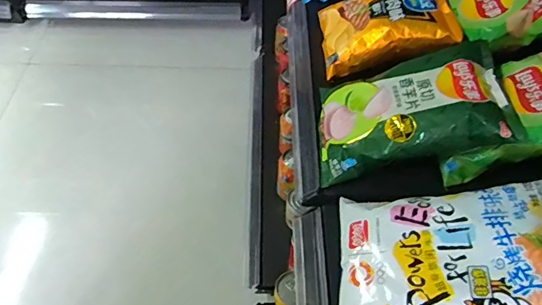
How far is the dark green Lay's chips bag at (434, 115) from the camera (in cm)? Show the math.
Edges: (320, 169), (520, 121)
Actual size ≈ 26.1 cm
Size in pixels = √((520 − 320)² + (169 − 121)²) = 206 px
Focal length ≈ 440 px
Depth = focal length × actual size ÷ size in pixels = 440 × 26.1 ÷ 206 = 55.7 cm
